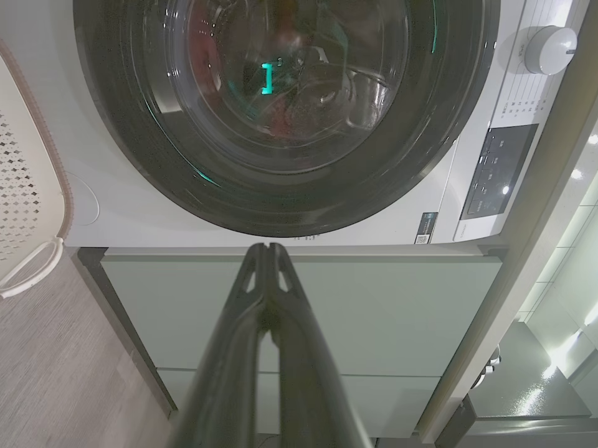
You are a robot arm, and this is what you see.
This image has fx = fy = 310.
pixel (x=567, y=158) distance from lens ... 44.9 centimetres
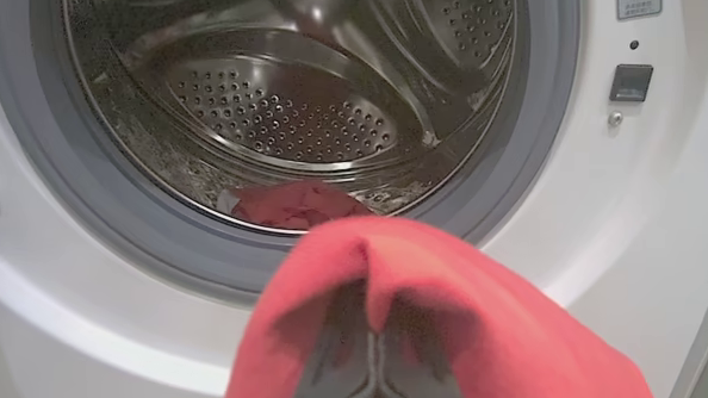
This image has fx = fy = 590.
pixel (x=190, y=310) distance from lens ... 42.8 centimetres
